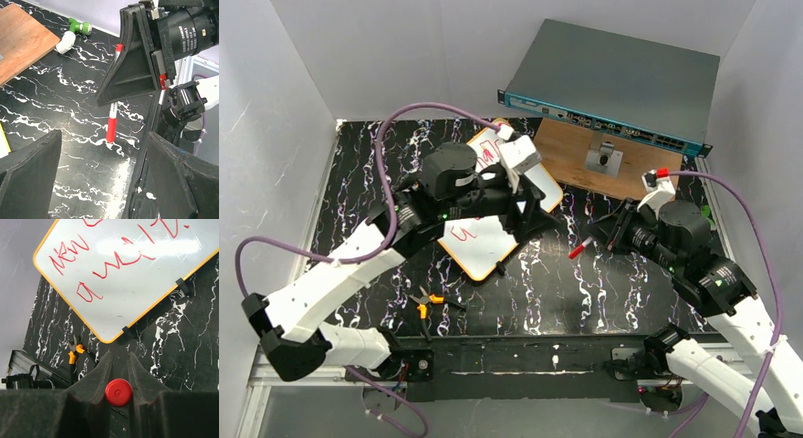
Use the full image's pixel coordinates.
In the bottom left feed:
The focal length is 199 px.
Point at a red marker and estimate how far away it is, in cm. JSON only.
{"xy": [118, 392], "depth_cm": 9.0}
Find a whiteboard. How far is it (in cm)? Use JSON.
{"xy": [129, 287], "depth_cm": 41.5}
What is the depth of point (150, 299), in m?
0.408
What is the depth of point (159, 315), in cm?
42.8
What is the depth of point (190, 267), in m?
0.366
